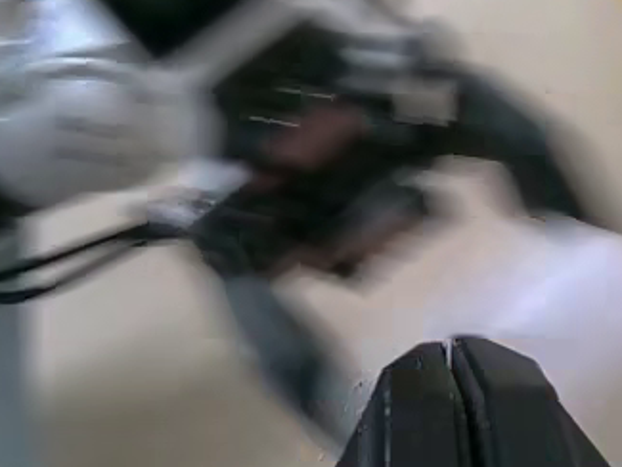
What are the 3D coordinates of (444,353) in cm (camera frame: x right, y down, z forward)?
(1.6, 1.4, 8.6)

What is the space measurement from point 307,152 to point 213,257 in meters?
0.033

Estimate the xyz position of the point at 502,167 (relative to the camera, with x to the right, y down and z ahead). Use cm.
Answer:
(4.9, -1.7, 18.9)

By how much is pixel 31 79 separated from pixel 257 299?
0.455 feet

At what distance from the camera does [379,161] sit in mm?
183

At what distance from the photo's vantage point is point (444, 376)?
78 millimetres

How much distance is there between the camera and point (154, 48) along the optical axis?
0.171 metres

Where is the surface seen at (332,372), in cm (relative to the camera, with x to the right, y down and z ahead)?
(0.5, 2.8, 15.2)

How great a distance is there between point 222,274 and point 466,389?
0.329 ft

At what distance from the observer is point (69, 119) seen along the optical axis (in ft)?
0.851

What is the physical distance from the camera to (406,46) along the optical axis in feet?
0.589

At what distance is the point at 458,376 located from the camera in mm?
79

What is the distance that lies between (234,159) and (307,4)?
3.8 cm

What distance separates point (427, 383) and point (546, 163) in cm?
12.1

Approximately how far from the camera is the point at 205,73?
6.95 inches

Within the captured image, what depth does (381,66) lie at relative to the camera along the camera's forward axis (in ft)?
0.587

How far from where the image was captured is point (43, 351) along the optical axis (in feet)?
1.281

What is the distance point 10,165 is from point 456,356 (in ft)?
0.747
